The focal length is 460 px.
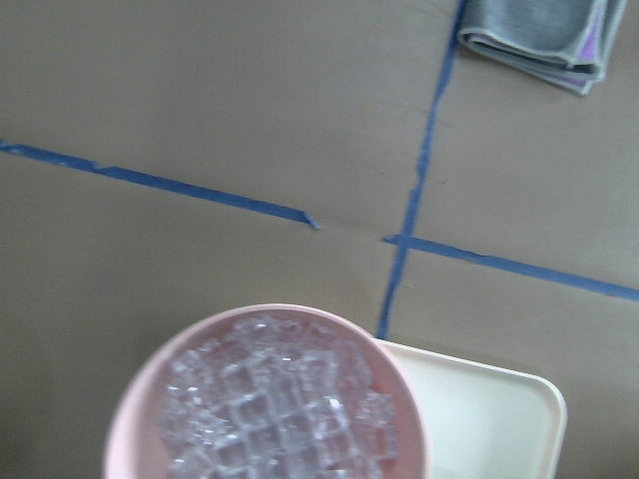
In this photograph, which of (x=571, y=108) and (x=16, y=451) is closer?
(x=16, y=451)

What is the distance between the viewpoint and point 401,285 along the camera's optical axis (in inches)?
15.79

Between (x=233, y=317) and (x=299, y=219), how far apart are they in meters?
0.126

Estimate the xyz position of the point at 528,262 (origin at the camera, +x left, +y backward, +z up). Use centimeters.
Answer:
(-18.4, -40.8, -2.2)

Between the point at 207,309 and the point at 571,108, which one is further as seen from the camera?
the point at 571,108

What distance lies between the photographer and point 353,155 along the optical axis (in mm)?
404

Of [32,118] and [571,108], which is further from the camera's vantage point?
[571,108]

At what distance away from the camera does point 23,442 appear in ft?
1.241

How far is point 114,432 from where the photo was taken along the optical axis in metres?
0.280

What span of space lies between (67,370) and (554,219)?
43.9 centimetres

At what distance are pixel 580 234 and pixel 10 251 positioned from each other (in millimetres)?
492

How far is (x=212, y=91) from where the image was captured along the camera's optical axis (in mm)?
400

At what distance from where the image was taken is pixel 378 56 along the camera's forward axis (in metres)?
0.409

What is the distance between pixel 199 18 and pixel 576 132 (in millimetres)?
351

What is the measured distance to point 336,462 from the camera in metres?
0.330

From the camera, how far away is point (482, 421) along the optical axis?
1.299ft

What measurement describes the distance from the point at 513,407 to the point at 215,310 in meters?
0.269

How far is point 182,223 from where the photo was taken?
39.4 cm

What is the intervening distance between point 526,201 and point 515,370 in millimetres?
150

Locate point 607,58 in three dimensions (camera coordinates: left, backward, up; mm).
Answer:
(-261, -418, 164)

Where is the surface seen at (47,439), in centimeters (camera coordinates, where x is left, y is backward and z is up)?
(22.6, -37.9, -16.7)
